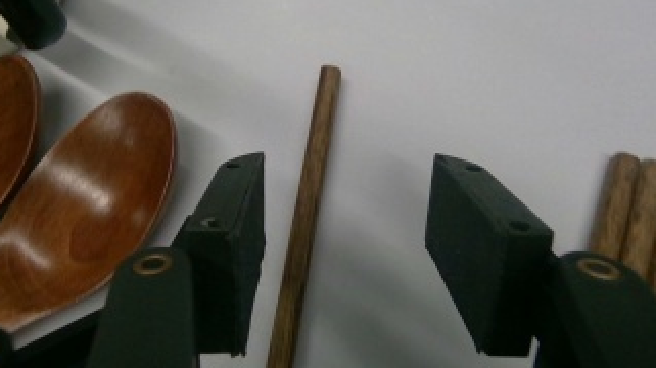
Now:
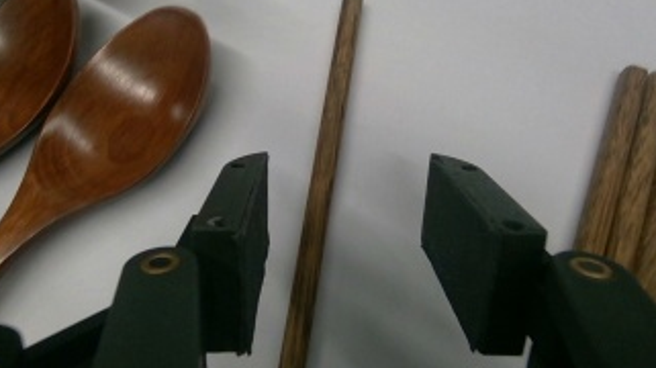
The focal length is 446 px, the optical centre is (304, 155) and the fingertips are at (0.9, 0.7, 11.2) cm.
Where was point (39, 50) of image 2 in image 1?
[2, 132]
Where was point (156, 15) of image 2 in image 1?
[119, 101]
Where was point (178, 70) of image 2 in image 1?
[144, 158]
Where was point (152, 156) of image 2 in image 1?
[114, 257]
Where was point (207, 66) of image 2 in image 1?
[174, 153]
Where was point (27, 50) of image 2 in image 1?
out of view
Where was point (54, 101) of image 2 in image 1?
[15, 190]
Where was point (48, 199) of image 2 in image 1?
[1, 309]
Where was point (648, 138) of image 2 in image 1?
[640, 237]
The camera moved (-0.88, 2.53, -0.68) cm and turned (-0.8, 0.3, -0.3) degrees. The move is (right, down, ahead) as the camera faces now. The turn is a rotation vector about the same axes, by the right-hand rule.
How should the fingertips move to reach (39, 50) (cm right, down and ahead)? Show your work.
Match in image 1: (2, 132)
Lens distortion: small
With the camera's turn undone = (2, 132) rotated by (0.8, -0.3, 0.3) degrees = (-2, 124)
Parallax in y = 124 − 50 = 74 px
Pixels from centre = 124 − 155 = -31 px
Depth = (focal length × move down − pixels from centre × move ahead) ÷ parallax = (446 × 2.53 − (-31) × (-0.68)) ÷ 74 = (1128.38 − 21.08) ÷ 74 = 1107.3 ÷ 74 = 15.0 cm
Right of the camera = (x − centre x) × depth ÷ focal length = (39 − 304) × 15.0 ÷ 446 = -8.9 cm
Down from the camera = (y − centre y) × depth ÷ focal length = (50 − 155) × 15.0 ÷ 446 = -3.5 cm
From the fingertips = (right, down, depth) − fingertips = (-8.9, -3.5, 15.0) − (0.9, 0.7, 11.2) = (-9.8, -4.2, 3.8) cm
Would the fingertips close on that exact spot? no
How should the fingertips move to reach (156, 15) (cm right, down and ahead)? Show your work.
Match in image 1: (119, 101)
Lens distortion: small
With the camera's turn undone = (119, 101) rotated by (0.8, -0.3, 0.3) degrees = (116, 94)
Parallax in y = 94 − 15 = 79 px
Pixels from centre = 94 − 155 = -61 px
Depth = (focal length × move down − pixels from centre × move ahead) ÷ parallax = (446 × 2.53 − (-61) × (-0.68)) ÷ 79 = (1128.38 − 41.48) ÷ 79 = 1086.9 ÷ 79 = 13.8 cm
Right of the camera = (x − centre x) × depth ÷ focal length = (156 − 304) × 13.8 ÷ 446 = -4.6 cm
Down from the camera = (y − centre y) × depth ÷ focal length = (15 − 155) × 13.8 ÷ 446 = -4.3 cm
From the fingertips = (right, down, depth) − fingertips = (-4.6, -4.3, 13.8) − (0.9, 0.7, 11.2) = (-5.5, -5.0, 2.6) cm
Would the fingertips close on that exact spot? no
